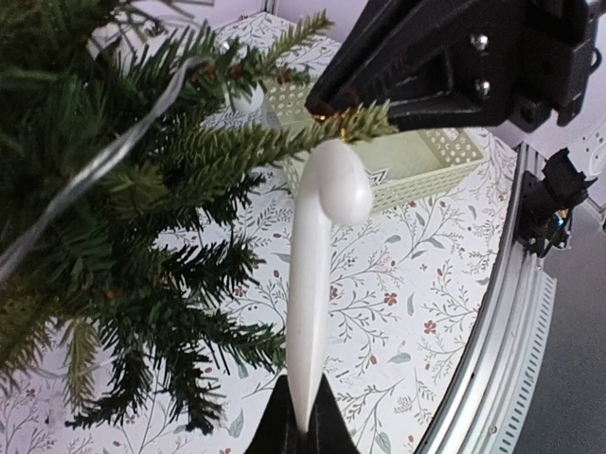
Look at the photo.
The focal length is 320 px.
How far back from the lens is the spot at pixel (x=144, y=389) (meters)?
around 0.16 meters
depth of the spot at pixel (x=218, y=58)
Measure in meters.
around 0.10 meters
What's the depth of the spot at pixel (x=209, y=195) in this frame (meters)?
around 0.13 meters
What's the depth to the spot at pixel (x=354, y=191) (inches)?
around 3 inches
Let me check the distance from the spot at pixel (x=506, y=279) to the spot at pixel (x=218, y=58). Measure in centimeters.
around 48 centimeters
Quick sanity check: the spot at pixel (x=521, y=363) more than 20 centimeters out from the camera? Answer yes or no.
yes
